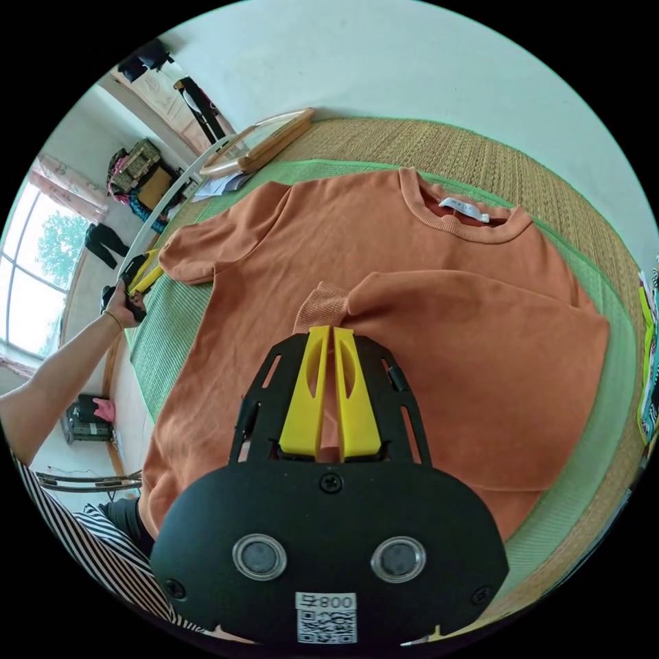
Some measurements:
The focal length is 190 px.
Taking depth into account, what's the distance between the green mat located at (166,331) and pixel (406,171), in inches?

23 in

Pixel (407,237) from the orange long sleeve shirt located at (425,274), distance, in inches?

3 in

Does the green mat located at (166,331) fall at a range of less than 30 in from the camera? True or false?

True

